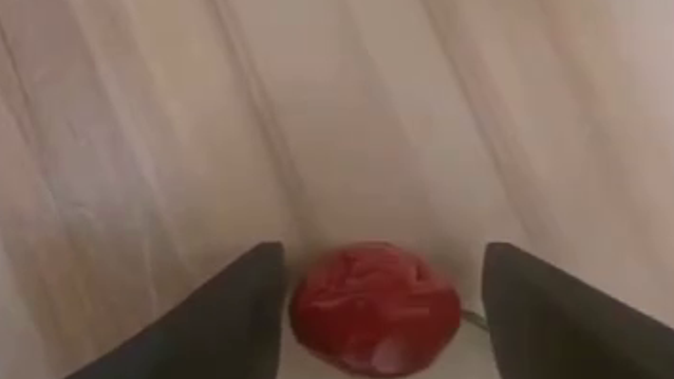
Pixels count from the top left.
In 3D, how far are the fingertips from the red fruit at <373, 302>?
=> roughly 0.7 inches
